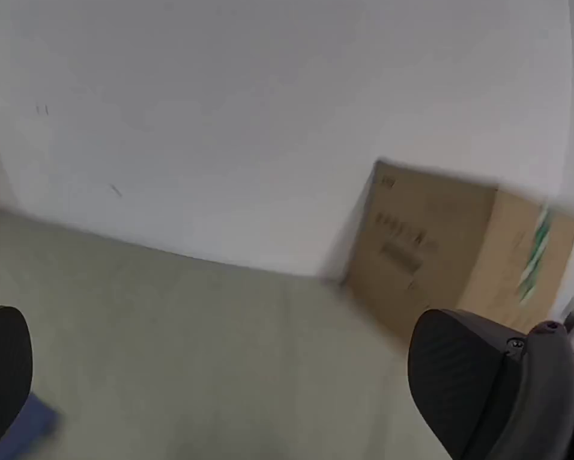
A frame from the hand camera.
**Question:** Given pixel (251, 226) and pixel (504, 216), return the one farther from the camera.
**Answer:** pixel (251, 226)

**Question:** Please estimate how far pixel (251, 226) lies from pixel (204, 160).
**Answer:** approx. 290 millimetres

**Question:** Tell me the distance between pixel (61, 195) and pixel (410, 14).
**Answer:** approx. 1519 millimetres

**Question:** Determine whether pixel (239, 389) is positioned farther from the camera than pixel (61, 195). True or false?
**Answer:** false

**Question:** What distance is pixel (370, 31) from the camera at?
**Answer:** approx. 1130 millimetres

**Question:** Depth reading at pixel (410, 14)?
**Answer:** approx. 1147 millimetres

